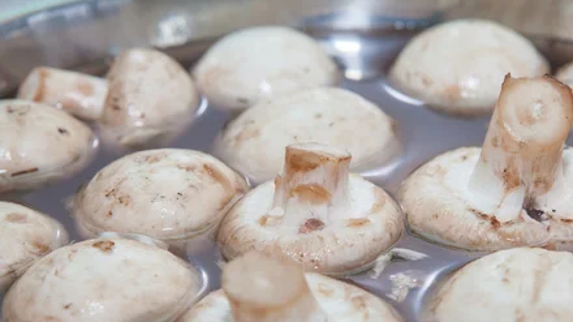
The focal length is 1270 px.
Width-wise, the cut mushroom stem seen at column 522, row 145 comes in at 0.8 inches.
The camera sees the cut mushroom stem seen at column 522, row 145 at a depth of 12.7 inches.
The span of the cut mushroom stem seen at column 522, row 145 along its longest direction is 1.5 inches.
